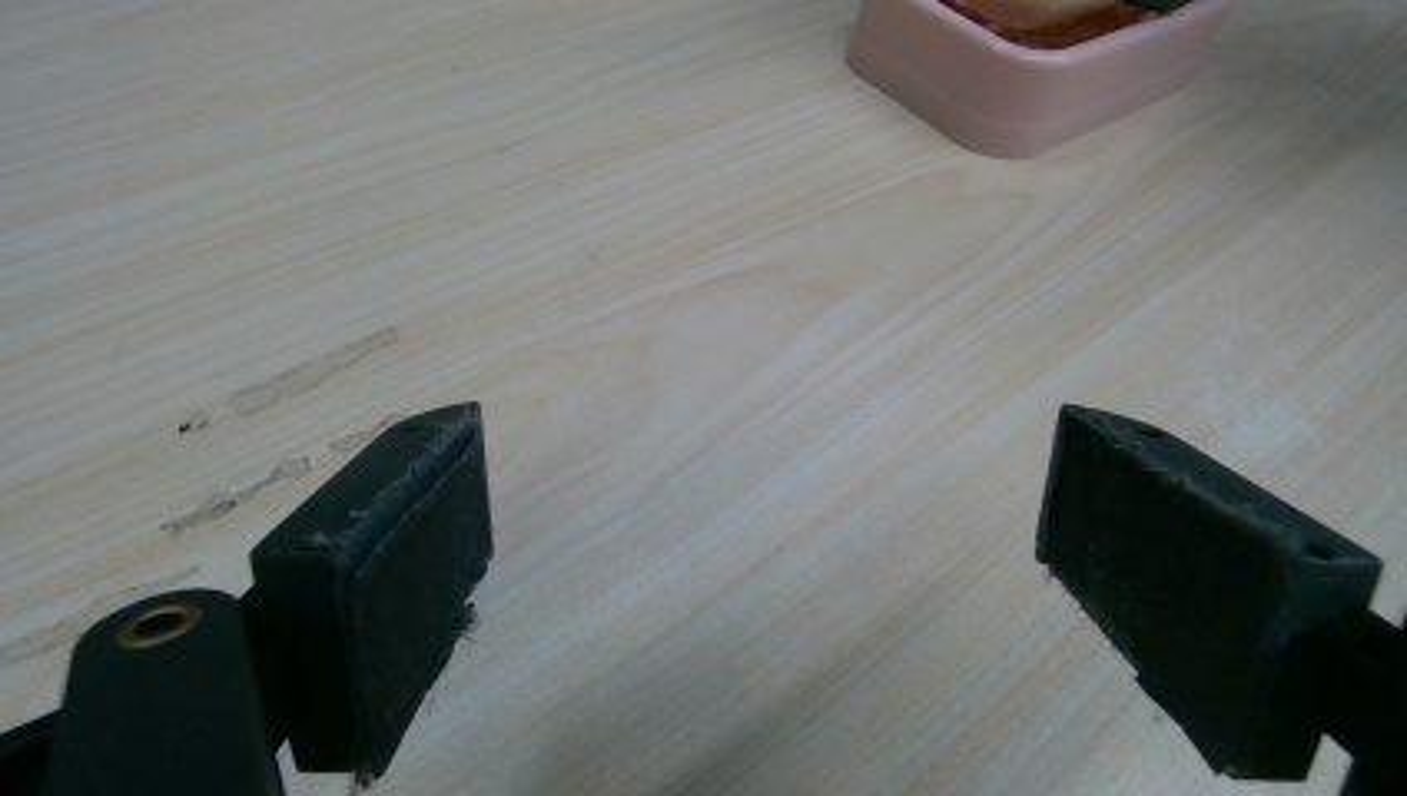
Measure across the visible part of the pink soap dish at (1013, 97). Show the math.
Actual size ≈ 11.8 cm
Edge pixels: (871, 79), (1186, 79)
Size in the image = 1186 - 871 = 315 px
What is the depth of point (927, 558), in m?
0.154
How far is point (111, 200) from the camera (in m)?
0.203
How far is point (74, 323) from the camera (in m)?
0.177
